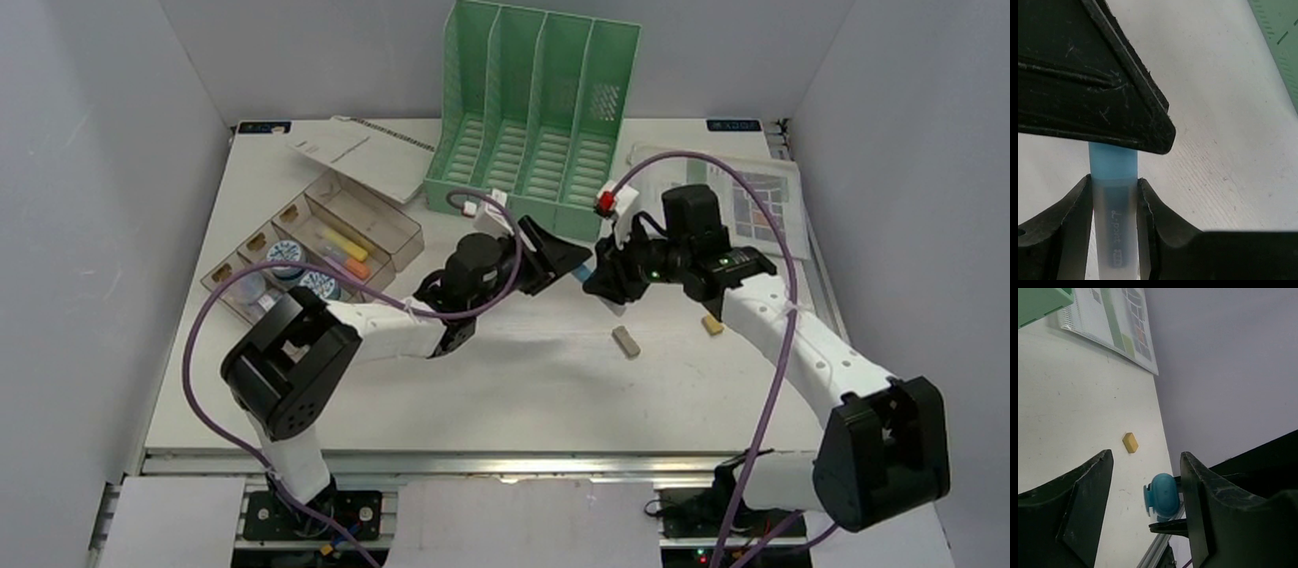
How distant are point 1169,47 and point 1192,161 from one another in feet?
0.424

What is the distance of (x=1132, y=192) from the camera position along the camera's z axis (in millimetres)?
146

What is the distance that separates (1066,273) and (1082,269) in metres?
0.027

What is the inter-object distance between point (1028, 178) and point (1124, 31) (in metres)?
0.202

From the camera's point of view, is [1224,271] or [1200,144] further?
[1200,144]

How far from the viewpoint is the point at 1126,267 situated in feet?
0.515

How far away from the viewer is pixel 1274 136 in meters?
0.295

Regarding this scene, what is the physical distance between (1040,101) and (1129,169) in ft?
0.188

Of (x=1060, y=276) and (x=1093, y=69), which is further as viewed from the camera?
(x=1093, y=69)

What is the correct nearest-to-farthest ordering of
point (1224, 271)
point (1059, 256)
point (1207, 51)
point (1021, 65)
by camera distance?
point (1224, 271) < point (1059, 256) < point (1021, 65) < point (1207, 51)

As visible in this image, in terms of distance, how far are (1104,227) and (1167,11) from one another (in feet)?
0.857

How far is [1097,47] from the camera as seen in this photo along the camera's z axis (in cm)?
10.0

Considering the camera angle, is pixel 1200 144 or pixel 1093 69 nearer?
pixel 1093 69

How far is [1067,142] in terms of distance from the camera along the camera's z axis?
0.299 m

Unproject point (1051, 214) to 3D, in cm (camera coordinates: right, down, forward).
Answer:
(-3.6, 2.5, 8.7)

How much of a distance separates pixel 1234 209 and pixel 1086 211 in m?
0.214

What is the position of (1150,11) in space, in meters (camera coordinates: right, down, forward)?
(-0.009, -0.146, 0.317)

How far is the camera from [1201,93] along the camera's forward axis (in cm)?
30.3

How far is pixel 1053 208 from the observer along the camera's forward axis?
9.4 centimetres

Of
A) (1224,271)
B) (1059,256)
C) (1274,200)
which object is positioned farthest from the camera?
(1274,200)

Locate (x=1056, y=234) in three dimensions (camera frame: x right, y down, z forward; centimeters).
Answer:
(-2.8, 2.6, 7.1)

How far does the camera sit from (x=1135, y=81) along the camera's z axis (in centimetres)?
10.5

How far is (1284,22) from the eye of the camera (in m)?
0.267
